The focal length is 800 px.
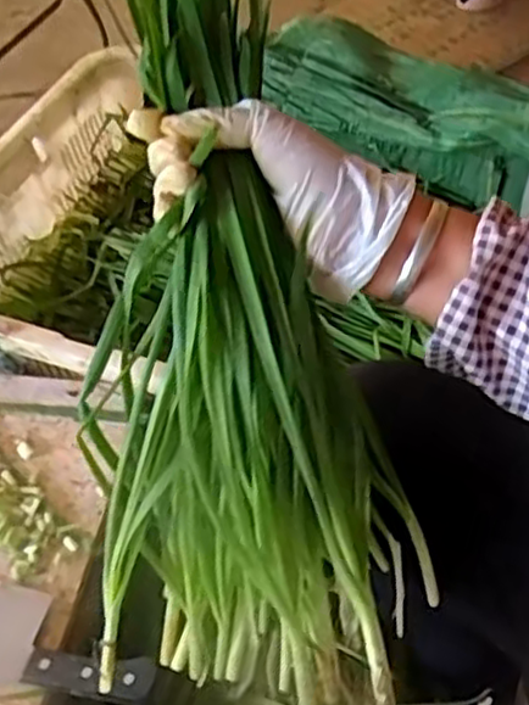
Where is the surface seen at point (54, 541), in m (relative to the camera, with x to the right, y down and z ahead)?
(-0.164, 0.152, 0.694)

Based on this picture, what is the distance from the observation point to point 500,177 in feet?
3.12

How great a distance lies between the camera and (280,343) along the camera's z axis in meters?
0.41

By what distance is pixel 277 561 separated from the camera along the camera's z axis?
404 millimetres

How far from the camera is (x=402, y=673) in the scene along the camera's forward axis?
71.9cm

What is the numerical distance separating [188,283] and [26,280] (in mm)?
539

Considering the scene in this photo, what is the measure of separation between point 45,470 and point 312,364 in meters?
0.39

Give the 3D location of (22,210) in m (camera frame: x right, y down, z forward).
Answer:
(-0.275, -0.168, 0.993)

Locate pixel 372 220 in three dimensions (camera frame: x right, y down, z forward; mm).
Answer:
(58, -69, 415)

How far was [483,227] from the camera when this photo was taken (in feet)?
1.31

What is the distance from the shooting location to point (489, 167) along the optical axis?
3.086ft

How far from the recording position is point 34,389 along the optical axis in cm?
79.3

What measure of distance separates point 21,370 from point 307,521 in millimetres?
474

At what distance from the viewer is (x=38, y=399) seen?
78.3 cm

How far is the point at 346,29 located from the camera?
0.97 m
